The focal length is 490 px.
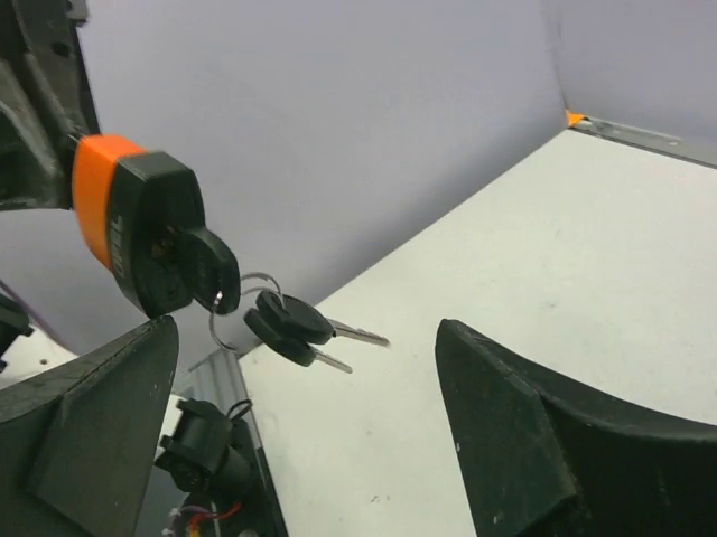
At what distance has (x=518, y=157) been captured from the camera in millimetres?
920

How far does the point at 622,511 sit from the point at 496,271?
662mm

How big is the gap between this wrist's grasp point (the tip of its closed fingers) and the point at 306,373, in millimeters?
601

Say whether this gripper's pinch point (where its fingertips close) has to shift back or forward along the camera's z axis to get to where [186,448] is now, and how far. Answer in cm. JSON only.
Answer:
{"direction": "forward", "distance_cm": 37.6}

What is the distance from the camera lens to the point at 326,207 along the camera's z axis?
814mm

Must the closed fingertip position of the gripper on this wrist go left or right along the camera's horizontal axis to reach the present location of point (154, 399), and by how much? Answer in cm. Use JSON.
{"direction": "left", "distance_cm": 3.7}

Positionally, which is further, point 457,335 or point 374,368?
point 374,368

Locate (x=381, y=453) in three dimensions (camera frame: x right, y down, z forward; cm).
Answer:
(2.6, 21.8, 57.6)

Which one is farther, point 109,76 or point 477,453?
point 109,76

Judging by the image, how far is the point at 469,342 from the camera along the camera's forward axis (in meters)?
0.123

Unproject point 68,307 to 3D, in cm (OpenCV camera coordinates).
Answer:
(-45.1, 6.0, 71.8)

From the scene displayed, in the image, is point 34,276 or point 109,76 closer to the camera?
point 109,76

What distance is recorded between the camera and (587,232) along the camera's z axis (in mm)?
681

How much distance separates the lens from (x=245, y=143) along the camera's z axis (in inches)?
28.13

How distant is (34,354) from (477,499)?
1.701 ft

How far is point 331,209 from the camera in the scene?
81.8 cm

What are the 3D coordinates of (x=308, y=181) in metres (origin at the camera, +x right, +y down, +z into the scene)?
(-0.082, -0.140, 0.781)

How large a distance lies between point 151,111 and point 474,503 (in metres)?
0.668

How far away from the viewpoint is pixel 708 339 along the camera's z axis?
1.666 ft

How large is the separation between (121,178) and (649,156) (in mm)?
792

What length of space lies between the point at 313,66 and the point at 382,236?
1.035 feet

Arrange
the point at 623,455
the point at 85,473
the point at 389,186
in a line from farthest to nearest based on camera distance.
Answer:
the point at 389,186 → the point at 85,473 → the point at 623,455

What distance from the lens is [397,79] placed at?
0.763 metres

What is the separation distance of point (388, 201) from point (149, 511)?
1.997 ft

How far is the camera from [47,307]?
0.705 meters

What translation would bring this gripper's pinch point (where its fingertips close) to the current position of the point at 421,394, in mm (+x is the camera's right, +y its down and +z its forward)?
(93, 138, 462)

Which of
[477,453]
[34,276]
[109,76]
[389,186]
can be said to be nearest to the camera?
[477,453]
